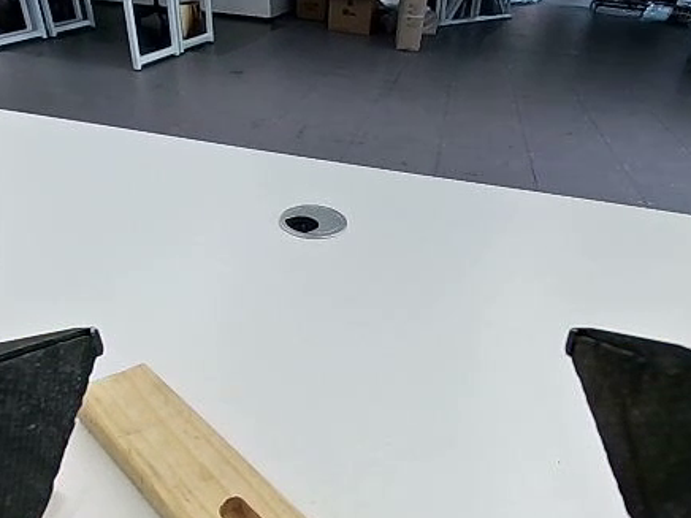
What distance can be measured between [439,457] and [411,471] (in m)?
0.017

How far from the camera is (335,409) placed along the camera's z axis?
9.62 inches

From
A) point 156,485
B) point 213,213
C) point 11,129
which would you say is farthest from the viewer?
point 11,129

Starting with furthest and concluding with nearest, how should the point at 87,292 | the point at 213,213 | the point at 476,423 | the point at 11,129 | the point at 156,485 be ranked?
the point at 11,129 → the point at 213,213 → the point at 87,292 → the point at 476,423 → the point at 156,485

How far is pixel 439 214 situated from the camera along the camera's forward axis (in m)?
0.441

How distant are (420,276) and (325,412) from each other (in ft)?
0.488

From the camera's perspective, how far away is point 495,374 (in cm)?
27.6

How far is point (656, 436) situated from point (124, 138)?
0.569 meters

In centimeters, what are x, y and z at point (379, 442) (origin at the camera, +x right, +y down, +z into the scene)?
(1.7, 9.1, 22.9)

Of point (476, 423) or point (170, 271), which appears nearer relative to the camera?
point (476, 423)

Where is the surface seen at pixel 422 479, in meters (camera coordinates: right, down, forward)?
(0.036, 0.102, 0.214)

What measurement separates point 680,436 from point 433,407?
195 mm

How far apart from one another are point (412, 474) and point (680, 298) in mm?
265

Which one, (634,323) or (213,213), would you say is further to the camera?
(213,213)

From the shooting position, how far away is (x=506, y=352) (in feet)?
0.962

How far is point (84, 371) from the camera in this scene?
9.0cm

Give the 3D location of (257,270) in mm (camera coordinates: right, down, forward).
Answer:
(-64, 9, 351)

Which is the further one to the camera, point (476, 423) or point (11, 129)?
point (11, 129)

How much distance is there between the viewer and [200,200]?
1.426 feet

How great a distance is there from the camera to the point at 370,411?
24.5 cm

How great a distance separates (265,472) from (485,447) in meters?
0.109

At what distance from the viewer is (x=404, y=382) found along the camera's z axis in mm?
265

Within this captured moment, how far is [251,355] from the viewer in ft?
0.899
